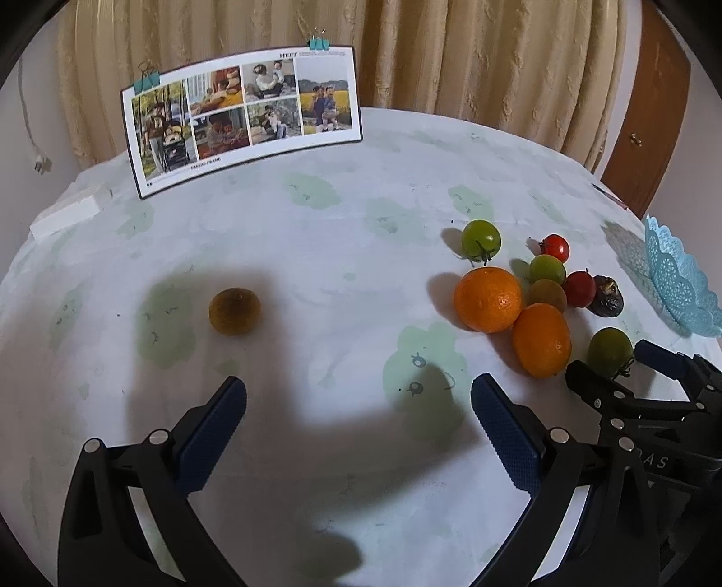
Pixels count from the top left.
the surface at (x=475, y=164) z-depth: 13 inches
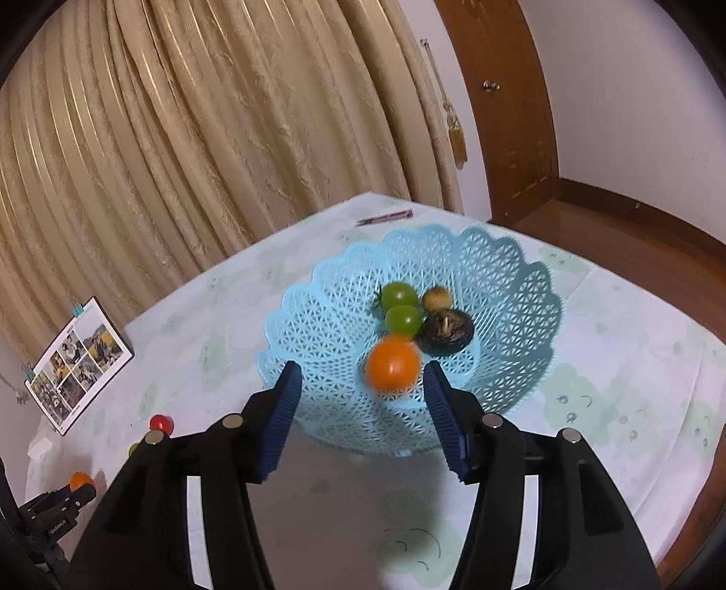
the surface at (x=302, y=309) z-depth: 10 inches
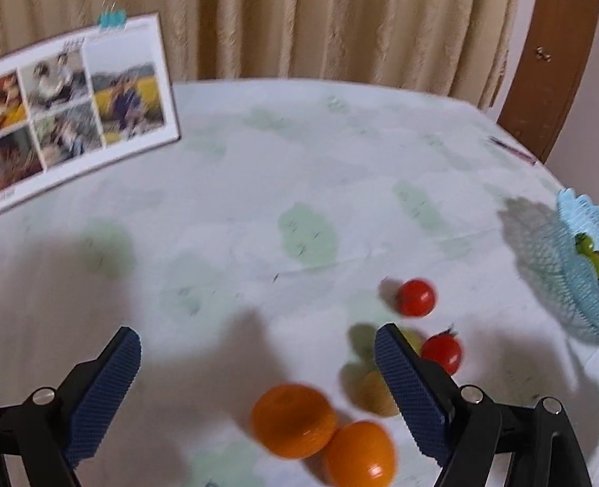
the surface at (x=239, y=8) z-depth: 23 inches
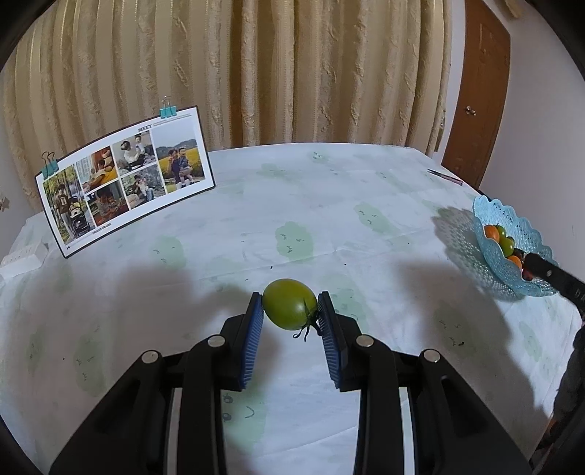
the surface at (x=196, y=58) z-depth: 19 inches
